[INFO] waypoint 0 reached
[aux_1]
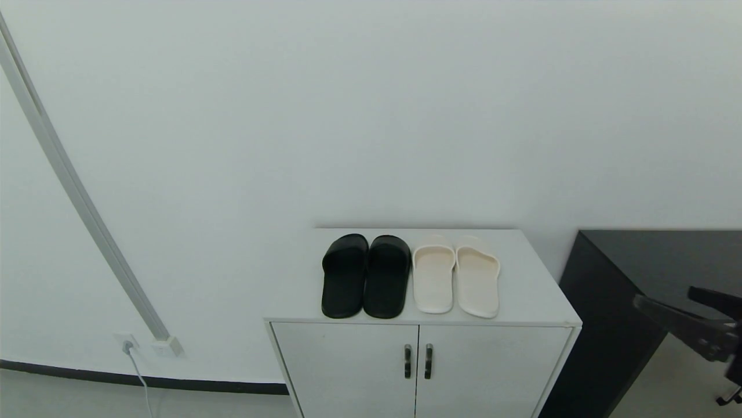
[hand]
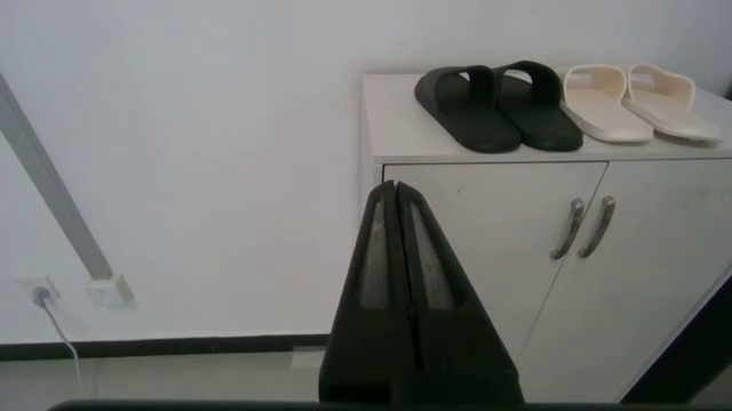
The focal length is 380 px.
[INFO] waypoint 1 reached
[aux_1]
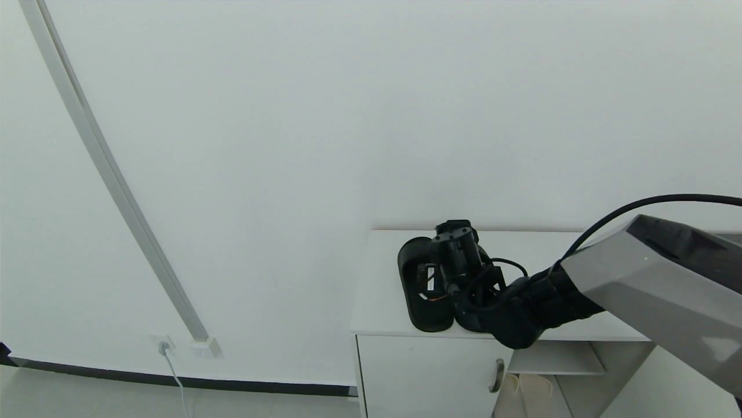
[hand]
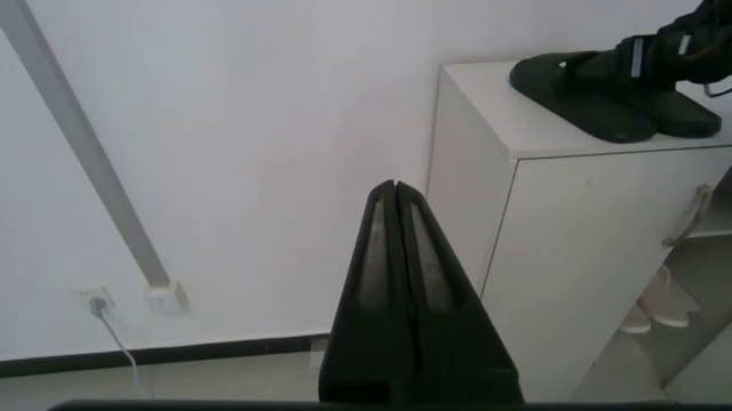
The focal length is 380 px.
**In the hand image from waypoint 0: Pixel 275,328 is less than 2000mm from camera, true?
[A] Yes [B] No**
A

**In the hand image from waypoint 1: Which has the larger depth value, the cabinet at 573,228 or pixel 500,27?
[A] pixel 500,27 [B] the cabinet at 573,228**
A

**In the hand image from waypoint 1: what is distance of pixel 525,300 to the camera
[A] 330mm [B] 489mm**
B

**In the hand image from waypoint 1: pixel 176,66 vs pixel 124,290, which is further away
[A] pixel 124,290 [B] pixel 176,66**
A

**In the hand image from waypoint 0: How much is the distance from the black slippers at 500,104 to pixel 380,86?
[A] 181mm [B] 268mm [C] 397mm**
A

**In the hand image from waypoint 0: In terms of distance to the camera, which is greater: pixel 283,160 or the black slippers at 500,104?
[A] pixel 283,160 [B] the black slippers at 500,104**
A

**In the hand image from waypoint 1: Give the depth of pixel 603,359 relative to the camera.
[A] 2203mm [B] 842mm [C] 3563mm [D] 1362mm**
B

